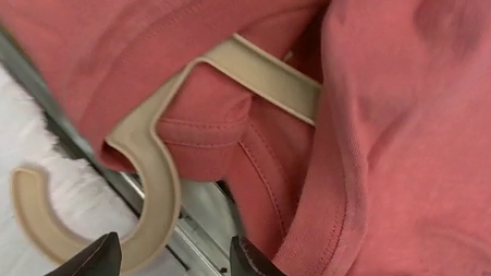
Along the gripper's pointing direction, the cloth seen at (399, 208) lies ahead of the fingertips by 21mm.
Measured left/right from the fingertips, the cloth sits 87mm to the right.
